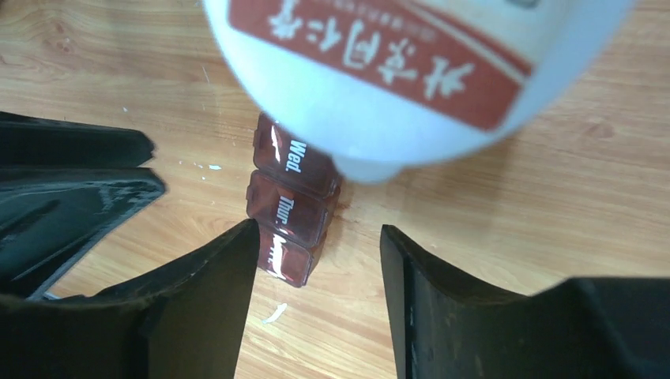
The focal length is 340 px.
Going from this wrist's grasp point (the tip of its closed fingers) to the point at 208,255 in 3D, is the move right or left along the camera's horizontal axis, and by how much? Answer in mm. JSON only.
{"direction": "left", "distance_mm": 31}

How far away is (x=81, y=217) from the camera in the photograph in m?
0.13

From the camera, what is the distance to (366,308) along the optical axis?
0.19 m

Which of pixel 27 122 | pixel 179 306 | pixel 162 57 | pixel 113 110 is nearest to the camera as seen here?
pixel 179 306

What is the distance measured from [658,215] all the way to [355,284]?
130 millimetres

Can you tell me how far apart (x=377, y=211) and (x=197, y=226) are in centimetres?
12.6

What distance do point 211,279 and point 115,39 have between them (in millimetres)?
165

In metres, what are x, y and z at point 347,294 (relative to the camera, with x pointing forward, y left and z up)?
(0.194, -0.009, -0.061)

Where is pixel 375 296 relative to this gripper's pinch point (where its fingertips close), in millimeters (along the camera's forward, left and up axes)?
(36, -30, -42)

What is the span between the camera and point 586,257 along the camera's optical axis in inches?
5.20

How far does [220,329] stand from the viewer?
100mm

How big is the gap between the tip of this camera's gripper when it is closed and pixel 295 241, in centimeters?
1.7

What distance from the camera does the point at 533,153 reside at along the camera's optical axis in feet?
0.41

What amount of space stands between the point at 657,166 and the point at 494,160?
4.9 centimetres

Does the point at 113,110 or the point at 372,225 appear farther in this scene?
the point at 113,110

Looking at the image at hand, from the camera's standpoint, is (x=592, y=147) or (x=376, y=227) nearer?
(x=592, y=147)

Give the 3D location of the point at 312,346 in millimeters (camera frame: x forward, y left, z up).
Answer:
(226, 13, -106)

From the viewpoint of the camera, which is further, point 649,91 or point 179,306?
point 649,91

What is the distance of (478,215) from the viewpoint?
0.14 m

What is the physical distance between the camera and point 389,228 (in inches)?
5.17

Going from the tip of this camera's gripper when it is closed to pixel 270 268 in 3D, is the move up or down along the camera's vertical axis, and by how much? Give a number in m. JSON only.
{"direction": "down", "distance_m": 0.023}

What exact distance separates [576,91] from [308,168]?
0.10 meters

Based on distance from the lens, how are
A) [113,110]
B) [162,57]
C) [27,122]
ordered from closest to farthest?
1. [27,122]
2. [162,57]
3. [113,110]

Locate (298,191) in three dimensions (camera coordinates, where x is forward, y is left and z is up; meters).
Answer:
(0.148, 0.015, -0.002)

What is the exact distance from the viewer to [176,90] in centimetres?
18.2

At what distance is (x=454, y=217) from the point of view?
148 millimetres

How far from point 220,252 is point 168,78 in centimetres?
12.3
